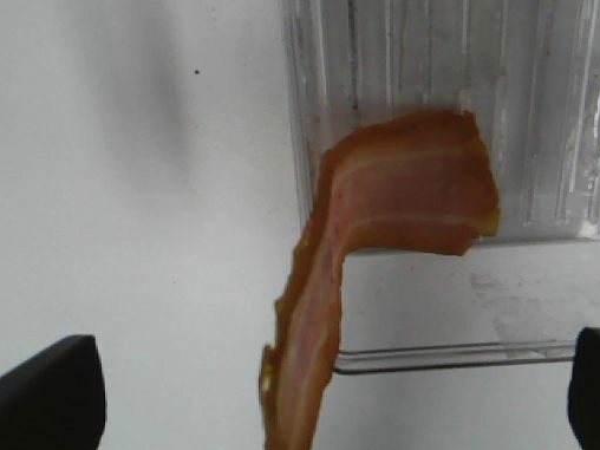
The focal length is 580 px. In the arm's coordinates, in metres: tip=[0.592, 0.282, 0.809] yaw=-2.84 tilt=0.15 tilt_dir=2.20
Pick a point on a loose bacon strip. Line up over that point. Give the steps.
Loose bacon strip: pixel (376, 194)
Where the gripper would land: (333, 336)
Offset right in the image ≈ 0.016 m
Offset up in the image ≈ 0.008 m
Image right, in the arm's axes = (cos(yaw), sin(yaw)) = (cos(-2.84), sin(-2.84)) = (-0.955, -0.297)
Image up, in the arm's axes = (-sin(yaw), cos(yaw)) = (0.297, -0.955)
Move = offset right * image right + offset up * image up = 0.016 * (-0.955, -0.297) + 0.008 * (0.297, -0.955) = (-0.013, -0.012) m
Target = tip + move = (0.592, 0.282) + (-0.013, -0.012) = (0.579, 0.270) m
Distance to move = sqrt((-0.013)^2 + (-0.012)^2) = 0.018 m
Lined up before moving (within 0.02 m)? 0.018 < 0.02, so yes
